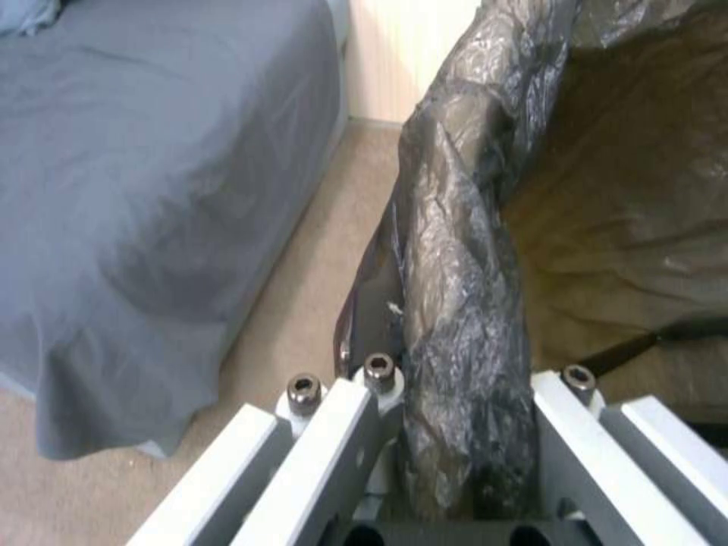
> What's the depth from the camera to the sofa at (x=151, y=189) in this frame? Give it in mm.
Maybe 413 mm.
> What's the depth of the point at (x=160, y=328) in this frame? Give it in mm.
Maybe 398 mm.
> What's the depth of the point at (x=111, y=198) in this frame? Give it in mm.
Maybe 399 mm.
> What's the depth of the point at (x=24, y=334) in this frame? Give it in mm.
Maybe 327 mm.
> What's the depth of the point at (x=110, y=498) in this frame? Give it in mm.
Maybe 518 mm.
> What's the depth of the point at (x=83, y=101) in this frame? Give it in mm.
Maybe 535 mm.
